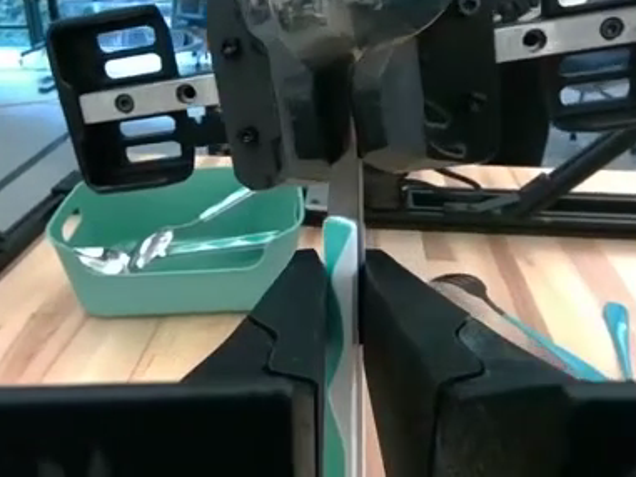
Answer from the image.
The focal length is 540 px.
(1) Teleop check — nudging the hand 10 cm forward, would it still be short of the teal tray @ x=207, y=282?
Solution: yes
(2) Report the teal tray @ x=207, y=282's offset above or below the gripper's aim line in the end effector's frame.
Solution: 16.4 cm down
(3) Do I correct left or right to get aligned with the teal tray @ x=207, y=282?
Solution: left
